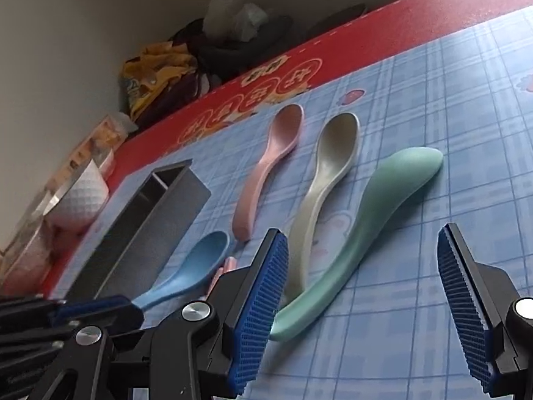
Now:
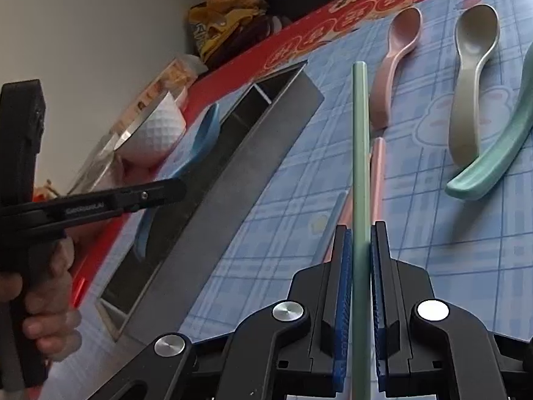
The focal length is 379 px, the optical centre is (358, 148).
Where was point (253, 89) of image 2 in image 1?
[152, 179]
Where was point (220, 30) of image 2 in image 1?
[150, 89]
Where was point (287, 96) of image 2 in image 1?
[173, 195]
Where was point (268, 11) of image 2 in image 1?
[198, 68]
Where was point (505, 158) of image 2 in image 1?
[322, 300]
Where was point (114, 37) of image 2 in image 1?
[51, 91]
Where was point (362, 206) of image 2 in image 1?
hidden
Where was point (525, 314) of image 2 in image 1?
out of view
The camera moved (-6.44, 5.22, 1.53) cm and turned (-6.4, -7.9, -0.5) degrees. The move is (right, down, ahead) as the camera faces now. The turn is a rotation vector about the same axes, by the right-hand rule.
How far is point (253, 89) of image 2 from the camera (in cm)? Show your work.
In image 1: (152, 179)
Lens distortion: too large to triangulate
Depth by eye ~ 39.6 cm
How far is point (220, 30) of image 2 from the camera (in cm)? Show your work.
In image 1: (150, 89)
Lens distortion: too large to triangulate
Depth by eye ~ 98.9 cm
